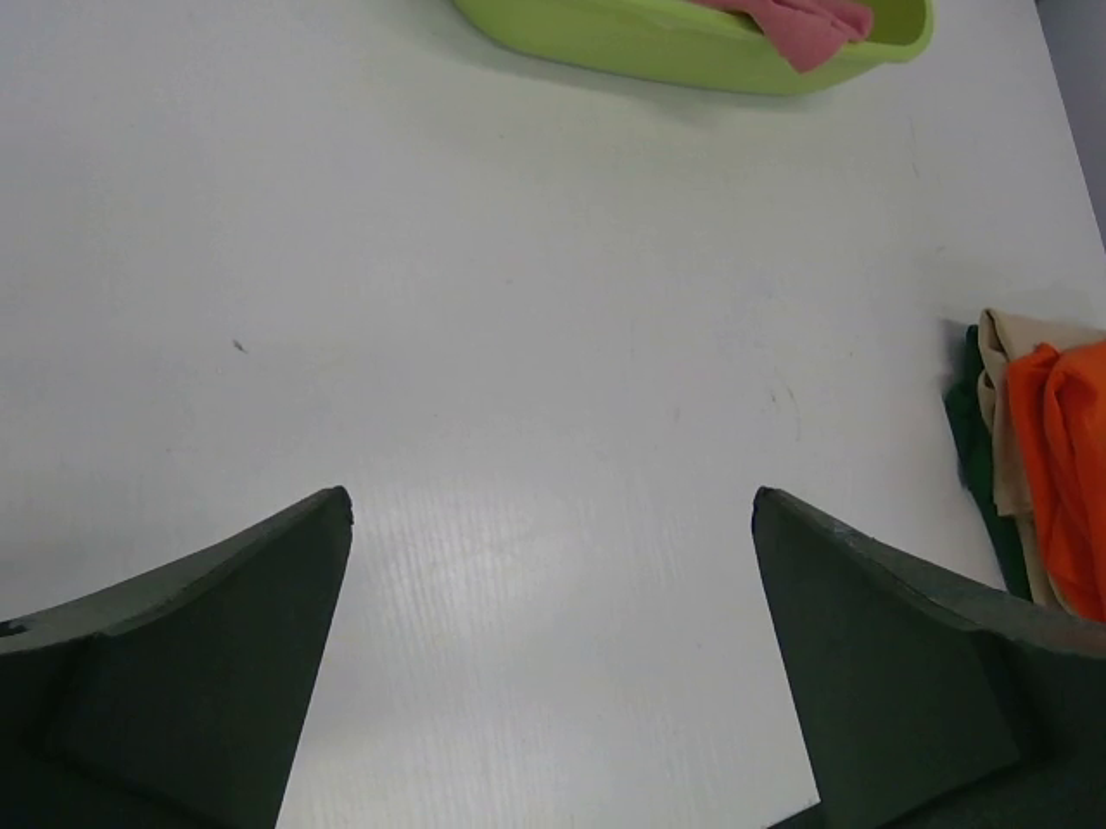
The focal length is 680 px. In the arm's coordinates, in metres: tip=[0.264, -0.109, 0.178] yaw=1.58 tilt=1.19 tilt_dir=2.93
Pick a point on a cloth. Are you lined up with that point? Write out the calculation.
Cloth: at (807, 33)
Going straight down, the gripper lands at: (374, 548)
Offset right in the picture ≈ 0.186 m
Offset up in the picture ≈ 0.267 m
Picture right, in the arm's axes = (cos(yaw), sin(yaw)) = (cos(1.58), sin(1.58)) = (-0.009, 1.000)
Picture up, in the arm's axes = (-sin(yaw), cos(yaw)) = (-1.000, -0.009)
Move = offset right · picture right + offset up · picture up = 0.186 · (-0.009, 1.000) + 0.267 · (-1.000, -0.009) = (-0.269, 0.184) m
Goal = tip + move = (0.264, -0.109) + (-0.269, 0.184) = (-0.005, 0.075) m
Distance to move = √((-0.269)² + 0.184²) = 0.326 m
Lined up (within 0.02 m)? 0.326 ≥ 0.02, so no
